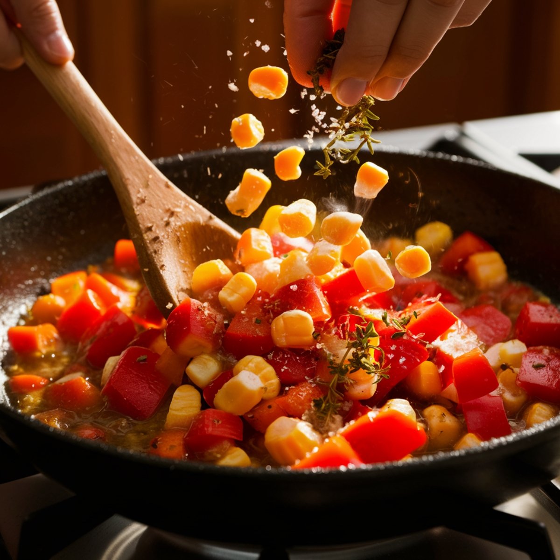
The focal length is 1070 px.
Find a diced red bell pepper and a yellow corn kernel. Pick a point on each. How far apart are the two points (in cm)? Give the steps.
Diced red bell pepper: pixel (384, 436), depth ≈ 36.2 cm
Yellow corn kernel: pixel (290, 439), depth ≈ 36.3 cm
Difference in the image plane ≈ 3.2 cm
Depth difference = 36.3 − 36.2 = 0.1 cm
Distance = √(difference in the image plane² + depth difference²) = √(3.2² + 0.1²) = 3.2 cm
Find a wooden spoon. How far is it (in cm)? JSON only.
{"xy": [139, 191], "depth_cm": 45.9}
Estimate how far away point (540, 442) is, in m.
0.323
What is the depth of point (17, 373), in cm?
45.5
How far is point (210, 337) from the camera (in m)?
0.414
